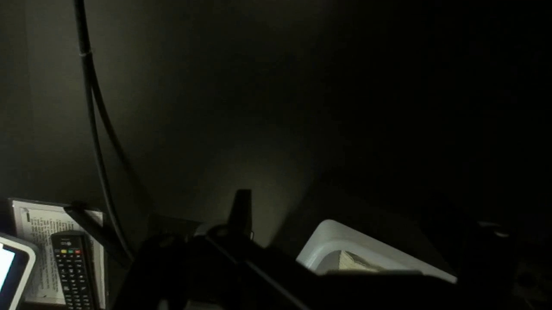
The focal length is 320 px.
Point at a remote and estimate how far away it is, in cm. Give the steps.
Pixel: (71, 246)
Opposite edges: (58, 274), (92, 268)
Size in pixels = √((92 - 58)² + (274 - 268)²) = 35 px
Physical size ≈ 5.1 cm
Depth = focal length × physical size / size in pixels = 320 × 5.1 / 35 = 46.6 cm
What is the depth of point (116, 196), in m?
0.466
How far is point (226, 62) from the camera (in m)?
0.394
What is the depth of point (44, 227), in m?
0.483
